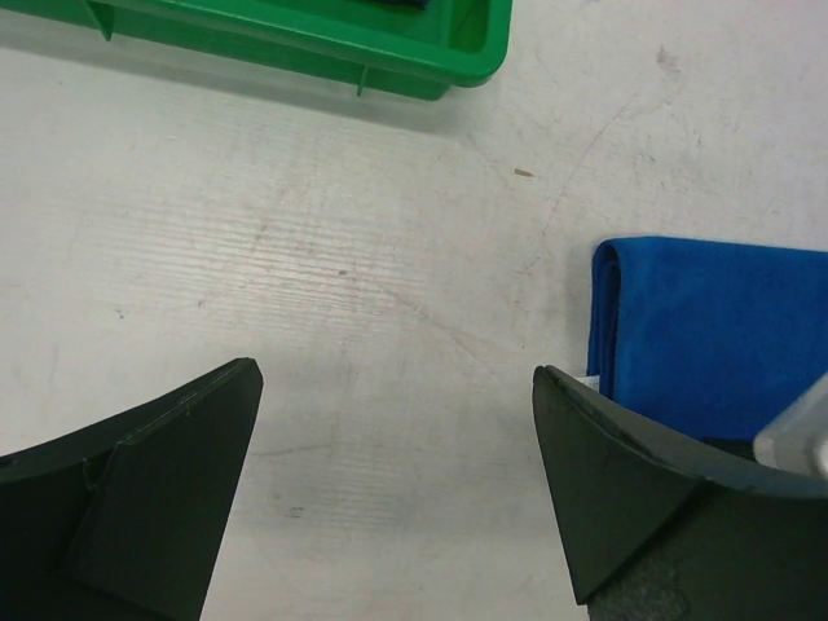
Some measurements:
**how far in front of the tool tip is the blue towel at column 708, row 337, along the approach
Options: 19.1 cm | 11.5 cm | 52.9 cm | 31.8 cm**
11.5 cm

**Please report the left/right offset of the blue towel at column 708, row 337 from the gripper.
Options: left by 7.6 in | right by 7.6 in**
right by 7.6 in

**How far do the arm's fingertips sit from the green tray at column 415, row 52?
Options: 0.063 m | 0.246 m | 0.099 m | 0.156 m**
0.156 m

